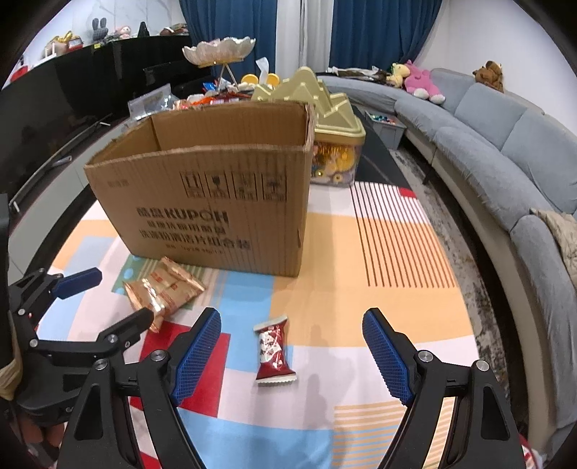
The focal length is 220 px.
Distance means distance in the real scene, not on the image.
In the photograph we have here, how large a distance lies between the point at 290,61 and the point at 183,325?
2.532 m

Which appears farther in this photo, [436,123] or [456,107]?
[456,107]

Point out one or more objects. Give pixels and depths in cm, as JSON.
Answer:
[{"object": "red snack packet", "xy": [273, 350], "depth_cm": 17.4}]

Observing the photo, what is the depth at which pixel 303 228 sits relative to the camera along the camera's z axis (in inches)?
7.78

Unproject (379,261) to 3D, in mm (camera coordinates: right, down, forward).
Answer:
(110, 16, 264)

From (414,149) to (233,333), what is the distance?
1.823 m

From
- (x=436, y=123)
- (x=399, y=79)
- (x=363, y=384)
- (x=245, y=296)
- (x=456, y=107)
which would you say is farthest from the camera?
(x=399, y=79)

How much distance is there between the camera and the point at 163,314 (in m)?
0.186

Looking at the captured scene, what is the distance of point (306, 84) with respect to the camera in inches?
10.66

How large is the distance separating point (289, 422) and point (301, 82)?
41.9cm

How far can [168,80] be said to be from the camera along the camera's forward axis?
123.0cm

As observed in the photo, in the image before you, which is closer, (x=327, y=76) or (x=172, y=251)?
(x=172, y=251)

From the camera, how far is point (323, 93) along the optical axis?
27.4cm

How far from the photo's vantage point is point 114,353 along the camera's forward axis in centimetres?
9.0

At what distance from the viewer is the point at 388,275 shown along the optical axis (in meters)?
0.251

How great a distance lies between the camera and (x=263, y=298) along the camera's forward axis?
0.229 meters

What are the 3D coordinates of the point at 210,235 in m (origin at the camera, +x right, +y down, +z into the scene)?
(-0.078, -0.012, 0.204)

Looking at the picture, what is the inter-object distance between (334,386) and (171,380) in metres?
0.153
